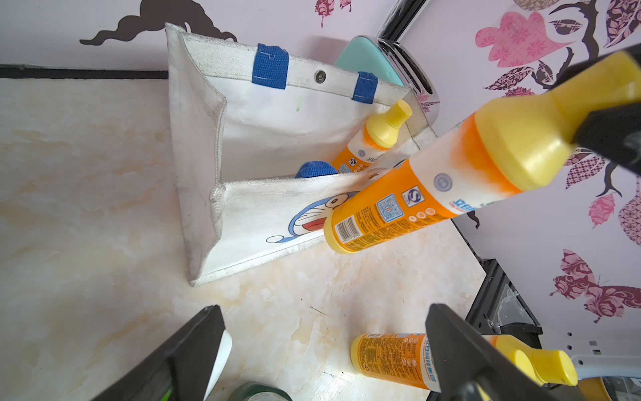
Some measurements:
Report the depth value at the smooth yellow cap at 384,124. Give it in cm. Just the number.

32.2

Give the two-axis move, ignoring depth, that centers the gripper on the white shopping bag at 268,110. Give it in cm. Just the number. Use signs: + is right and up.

-6.4, 4.9

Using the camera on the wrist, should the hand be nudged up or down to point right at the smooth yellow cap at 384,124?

up

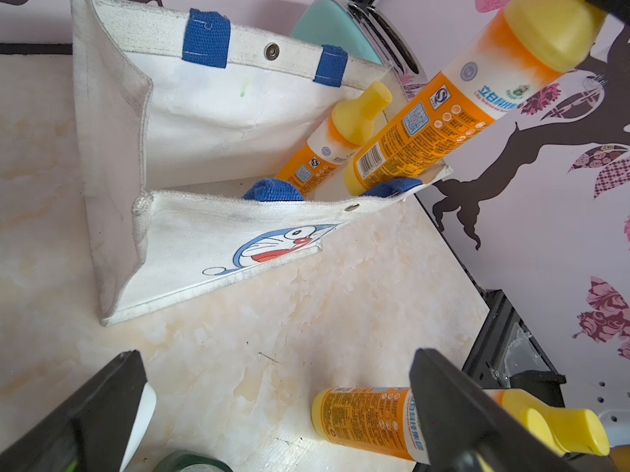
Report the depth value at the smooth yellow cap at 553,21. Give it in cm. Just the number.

16.1

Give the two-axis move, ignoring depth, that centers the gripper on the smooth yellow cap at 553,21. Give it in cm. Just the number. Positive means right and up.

15.3, 9.9

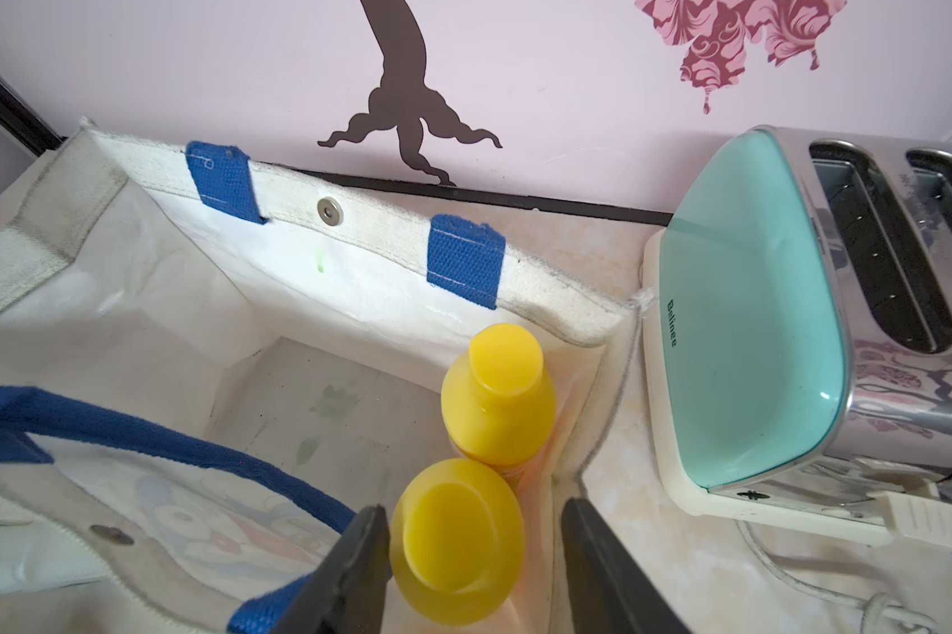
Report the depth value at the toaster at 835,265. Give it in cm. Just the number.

21.5

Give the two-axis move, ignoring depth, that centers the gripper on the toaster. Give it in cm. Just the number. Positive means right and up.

20.4, 1.3

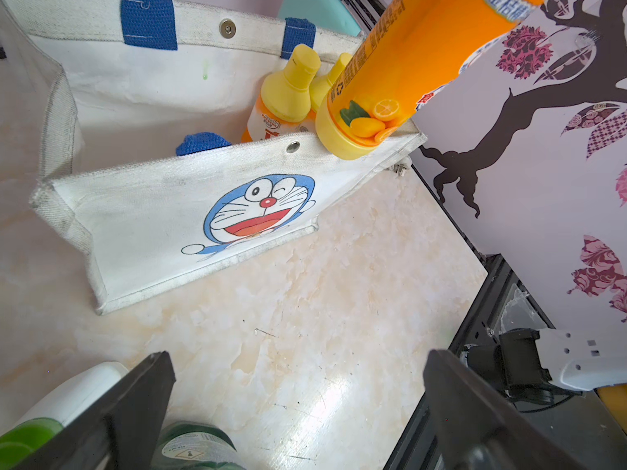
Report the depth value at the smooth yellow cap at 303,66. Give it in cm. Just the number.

25.0

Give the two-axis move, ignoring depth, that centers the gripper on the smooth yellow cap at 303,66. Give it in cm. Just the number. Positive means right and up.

0.6, 8.5

